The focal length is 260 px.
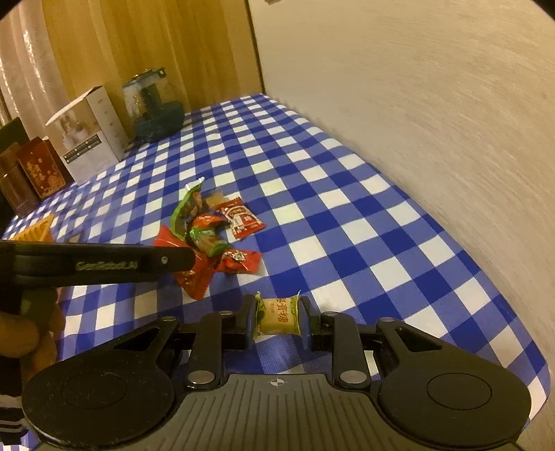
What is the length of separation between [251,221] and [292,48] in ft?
1.141

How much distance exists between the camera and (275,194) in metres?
0.302

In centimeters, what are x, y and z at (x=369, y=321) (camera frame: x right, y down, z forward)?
(6.9, 6.0, 17.8)

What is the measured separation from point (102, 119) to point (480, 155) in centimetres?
64.1

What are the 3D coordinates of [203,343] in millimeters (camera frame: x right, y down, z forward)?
(-22, 31, 72)

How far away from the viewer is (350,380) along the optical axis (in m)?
0.056

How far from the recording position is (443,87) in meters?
0.155

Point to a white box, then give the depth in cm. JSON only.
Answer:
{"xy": [87, 134], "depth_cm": 41.0}

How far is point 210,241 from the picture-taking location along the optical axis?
9.54 inches

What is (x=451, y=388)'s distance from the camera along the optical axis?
4.5 cm

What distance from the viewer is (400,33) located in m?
0.161

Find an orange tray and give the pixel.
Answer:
[35,229]

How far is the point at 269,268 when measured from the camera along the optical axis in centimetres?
22.9

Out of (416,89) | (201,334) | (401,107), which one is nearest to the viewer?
(201,334)

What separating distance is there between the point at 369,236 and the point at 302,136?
0.763 feet

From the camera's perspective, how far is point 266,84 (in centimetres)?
59.7

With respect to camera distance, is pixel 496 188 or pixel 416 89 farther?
pixel 416 89

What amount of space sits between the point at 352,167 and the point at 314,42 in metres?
0.208

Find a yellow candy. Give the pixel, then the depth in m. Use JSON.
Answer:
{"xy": [278, 316], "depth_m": 0.135}

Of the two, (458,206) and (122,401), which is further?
(458,206)
